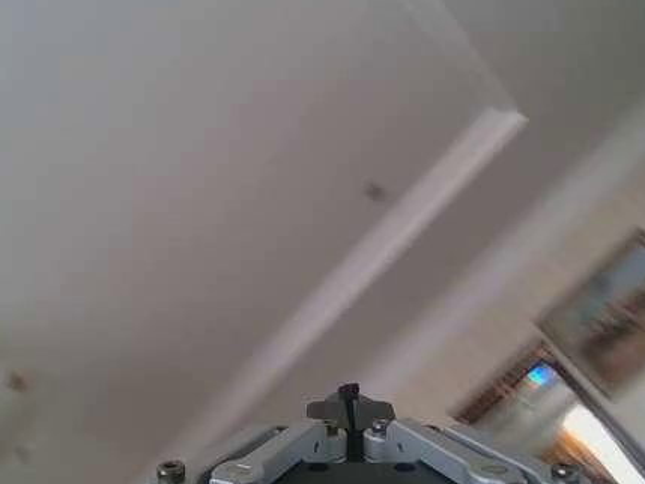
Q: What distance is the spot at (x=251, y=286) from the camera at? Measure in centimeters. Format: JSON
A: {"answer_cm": 283}
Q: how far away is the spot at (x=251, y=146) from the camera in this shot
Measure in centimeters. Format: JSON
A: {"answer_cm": 224}
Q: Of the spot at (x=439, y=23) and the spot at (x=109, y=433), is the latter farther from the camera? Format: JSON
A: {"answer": true}
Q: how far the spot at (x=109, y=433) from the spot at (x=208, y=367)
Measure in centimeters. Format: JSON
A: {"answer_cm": 61}
